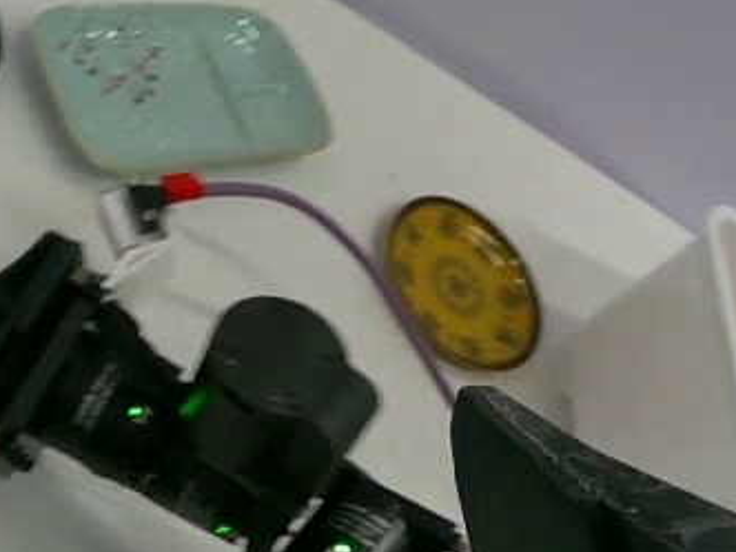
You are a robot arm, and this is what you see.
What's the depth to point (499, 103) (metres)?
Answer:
About 0.879 metres
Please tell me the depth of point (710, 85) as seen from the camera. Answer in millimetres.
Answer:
About 842 millimetres
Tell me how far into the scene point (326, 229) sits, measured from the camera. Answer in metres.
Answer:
About 0.646 metres
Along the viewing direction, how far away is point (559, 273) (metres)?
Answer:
About 0.794 metres
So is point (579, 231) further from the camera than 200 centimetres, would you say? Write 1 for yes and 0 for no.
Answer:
0
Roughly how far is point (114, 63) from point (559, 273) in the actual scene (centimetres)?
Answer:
About 42.4 centimetres
